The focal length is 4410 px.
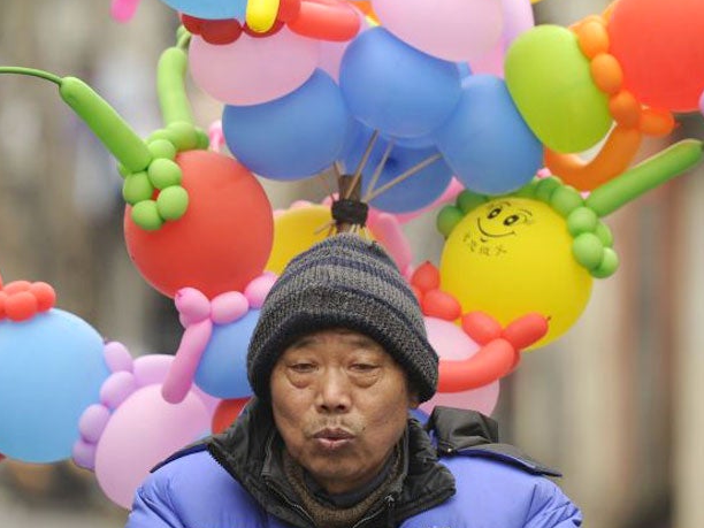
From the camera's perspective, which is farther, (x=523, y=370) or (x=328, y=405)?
(x=523, y=370)

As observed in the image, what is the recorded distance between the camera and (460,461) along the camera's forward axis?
267 inches

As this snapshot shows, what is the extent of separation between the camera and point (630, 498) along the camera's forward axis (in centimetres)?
3657

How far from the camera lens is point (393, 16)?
8.72 metres

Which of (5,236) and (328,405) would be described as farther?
(5,236)

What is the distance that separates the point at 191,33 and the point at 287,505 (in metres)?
2.37

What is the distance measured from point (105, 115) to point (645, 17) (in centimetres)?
107

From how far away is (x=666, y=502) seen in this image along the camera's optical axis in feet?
122

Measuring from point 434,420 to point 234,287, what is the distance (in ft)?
6.06

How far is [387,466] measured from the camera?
6.69 metres

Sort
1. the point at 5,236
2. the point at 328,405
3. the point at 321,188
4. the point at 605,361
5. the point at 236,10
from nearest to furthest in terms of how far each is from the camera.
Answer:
the point at 328,405, the point at 236,10, the point at 321,188, the point at 605,361, the point at 5,236

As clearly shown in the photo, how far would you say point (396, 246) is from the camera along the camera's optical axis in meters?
9.66

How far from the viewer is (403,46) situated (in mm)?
8858

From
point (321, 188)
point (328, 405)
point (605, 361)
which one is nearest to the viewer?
point (328, 405)

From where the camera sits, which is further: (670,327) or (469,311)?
(670,327)

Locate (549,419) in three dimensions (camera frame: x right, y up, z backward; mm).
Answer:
(1689, -1329, -37758)

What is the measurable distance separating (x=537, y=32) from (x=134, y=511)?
245 cm

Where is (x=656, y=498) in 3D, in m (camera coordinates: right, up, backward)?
(2.55, -1.97, -36.95)

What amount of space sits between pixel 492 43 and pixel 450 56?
12cm

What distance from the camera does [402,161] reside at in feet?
31.4

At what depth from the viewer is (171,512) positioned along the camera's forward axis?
6638mm

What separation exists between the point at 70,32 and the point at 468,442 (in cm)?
5802

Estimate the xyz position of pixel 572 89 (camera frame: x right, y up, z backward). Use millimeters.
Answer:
(437, 347, -8741)
